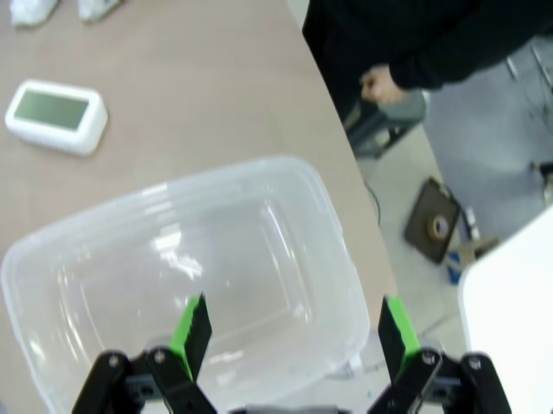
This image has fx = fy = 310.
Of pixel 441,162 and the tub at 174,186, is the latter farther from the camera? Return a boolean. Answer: False
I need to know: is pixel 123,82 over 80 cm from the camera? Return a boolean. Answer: False
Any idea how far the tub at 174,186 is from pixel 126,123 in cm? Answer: Approx. 16 cm.
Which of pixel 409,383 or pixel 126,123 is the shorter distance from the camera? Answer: Pixel 409,383.
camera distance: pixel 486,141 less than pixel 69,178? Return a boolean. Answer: False
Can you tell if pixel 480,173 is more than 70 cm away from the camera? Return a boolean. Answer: True
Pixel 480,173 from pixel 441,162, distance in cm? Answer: Approx. 37 cm.
